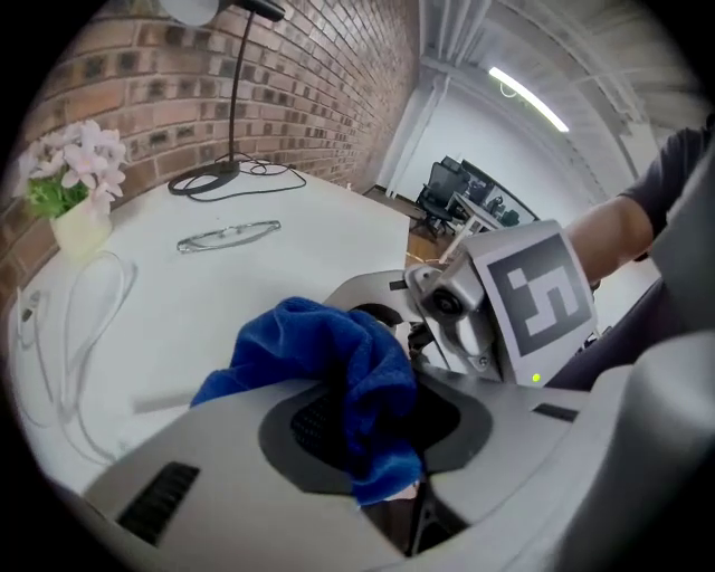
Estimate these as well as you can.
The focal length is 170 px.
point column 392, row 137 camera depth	2485 mm.
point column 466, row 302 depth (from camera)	76 mm.
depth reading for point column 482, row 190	2874 mm.
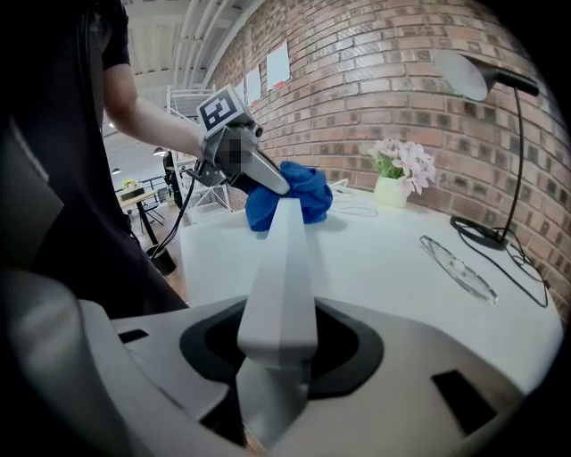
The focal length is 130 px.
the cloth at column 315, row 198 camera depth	207 mm.
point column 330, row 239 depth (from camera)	201 mm.
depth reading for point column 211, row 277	138 mm.
